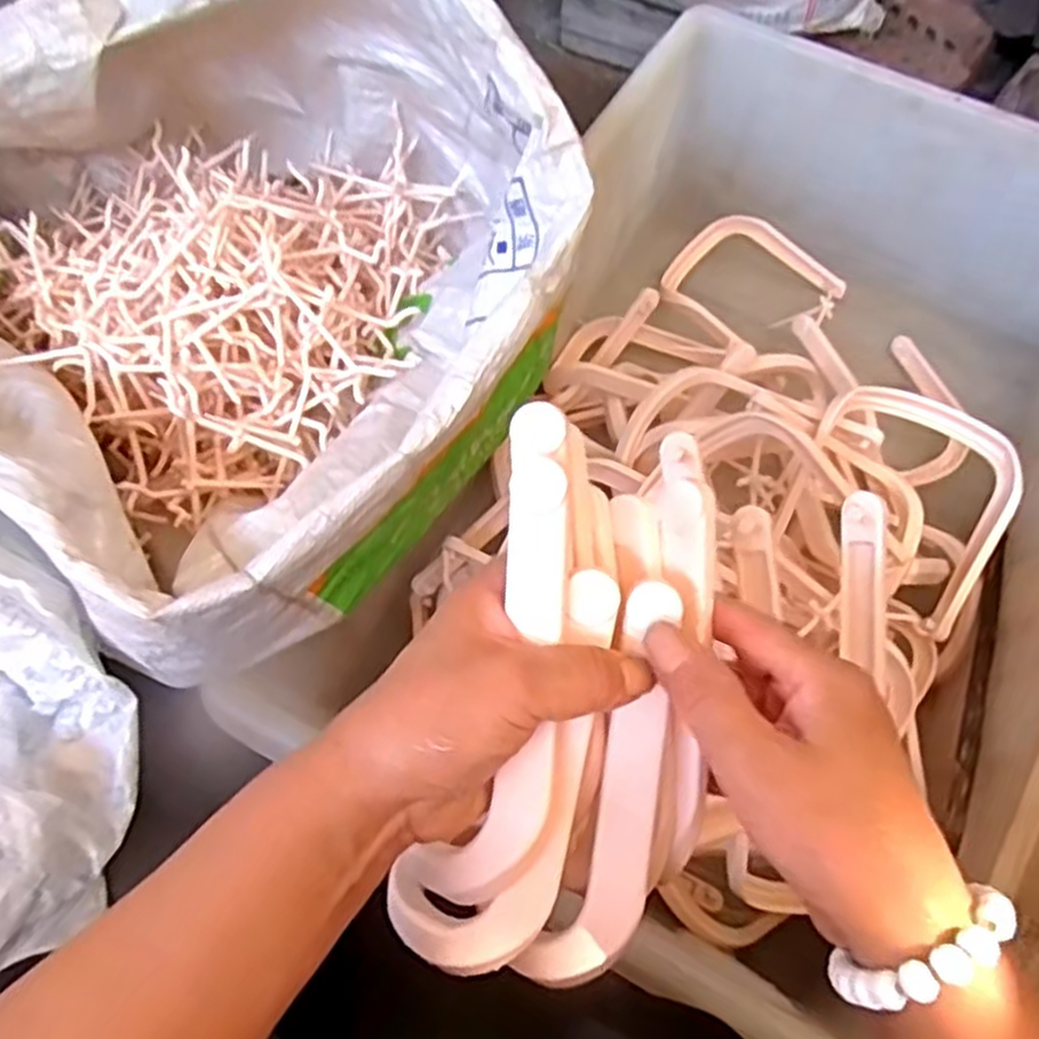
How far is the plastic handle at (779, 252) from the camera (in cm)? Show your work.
Edge pixels: (702, 229), (823, 323)
Physical span ≈ 17.7 cm
Span in pixels = √((823 - 702)² + (323 - 229)²) = 153 px
Focal length ≈ 830 px
Distance = focal length × physical span / span in pixels = 830 × 17.7 / 153 = 96.0 cm
